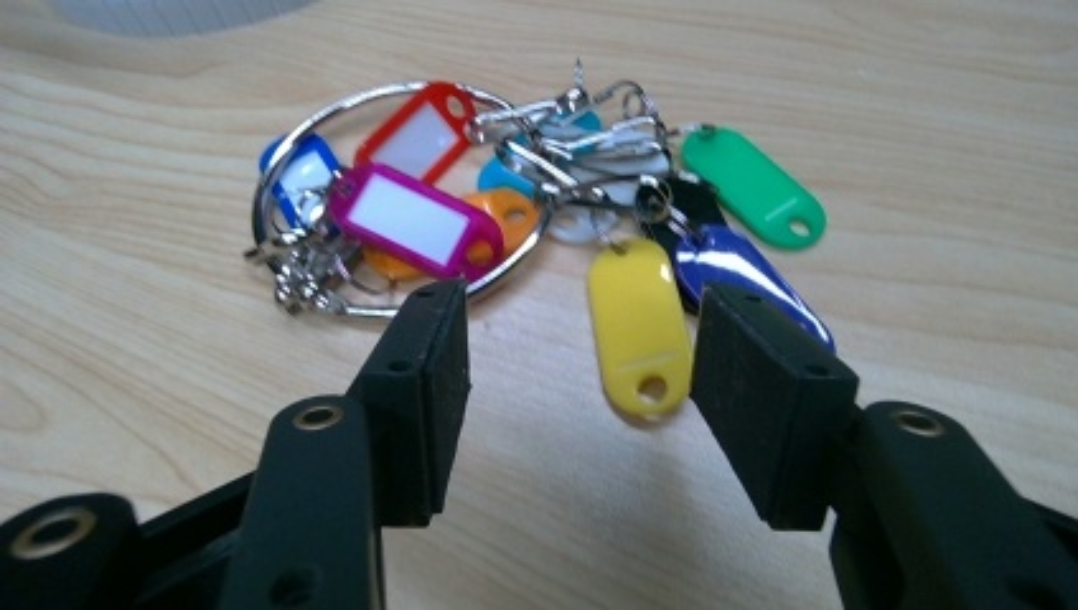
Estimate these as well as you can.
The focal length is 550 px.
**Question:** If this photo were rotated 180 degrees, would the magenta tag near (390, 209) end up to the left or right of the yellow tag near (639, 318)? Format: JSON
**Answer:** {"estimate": "right"}

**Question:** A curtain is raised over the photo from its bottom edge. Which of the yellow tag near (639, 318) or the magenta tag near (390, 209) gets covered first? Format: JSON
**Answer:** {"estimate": "the yellow tag"}

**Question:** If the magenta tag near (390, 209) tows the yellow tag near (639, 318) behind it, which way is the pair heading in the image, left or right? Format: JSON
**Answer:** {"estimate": "left"}

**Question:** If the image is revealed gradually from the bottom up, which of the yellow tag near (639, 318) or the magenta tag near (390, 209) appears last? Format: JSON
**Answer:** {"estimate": "the magenta tag"}

